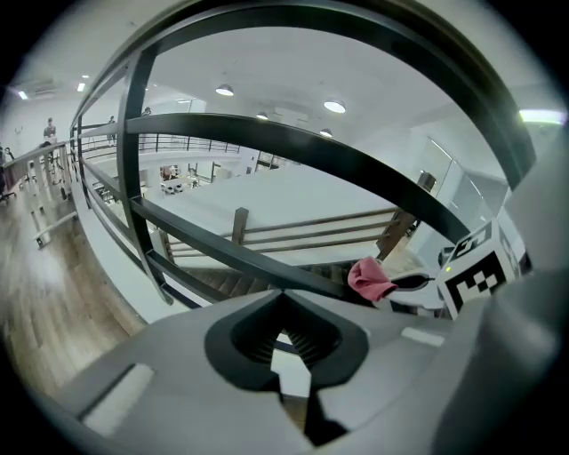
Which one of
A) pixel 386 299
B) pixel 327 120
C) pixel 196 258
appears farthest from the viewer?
pixel 327 120

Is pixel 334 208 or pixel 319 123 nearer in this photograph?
pixel 334 208

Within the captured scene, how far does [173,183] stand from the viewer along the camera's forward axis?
154.96 inches

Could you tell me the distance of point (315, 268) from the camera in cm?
161.4

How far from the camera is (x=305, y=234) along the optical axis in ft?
5.22

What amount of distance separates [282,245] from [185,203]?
1.71 metres

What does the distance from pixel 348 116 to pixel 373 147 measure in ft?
5.92

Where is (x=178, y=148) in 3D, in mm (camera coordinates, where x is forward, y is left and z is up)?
(3358, 3435, 2601)

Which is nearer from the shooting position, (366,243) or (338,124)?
(366,243)

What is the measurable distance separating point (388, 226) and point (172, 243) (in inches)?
147.62

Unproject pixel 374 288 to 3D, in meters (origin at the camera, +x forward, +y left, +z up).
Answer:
(0.145, -0.118, -0.078)

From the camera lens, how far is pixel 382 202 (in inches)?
48.54

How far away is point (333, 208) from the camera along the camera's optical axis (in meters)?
1.40

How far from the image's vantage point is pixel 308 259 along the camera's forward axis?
5.583 feet

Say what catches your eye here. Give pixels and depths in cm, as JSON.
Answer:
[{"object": "cloth", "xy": [368, 277], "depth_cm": 16.4}]

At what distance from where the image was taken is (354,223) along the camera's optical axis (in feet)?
4.58

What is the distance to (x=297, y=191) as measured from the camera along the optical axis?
143.0cm

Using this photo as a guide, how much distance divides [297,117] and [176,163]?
177.94 inches
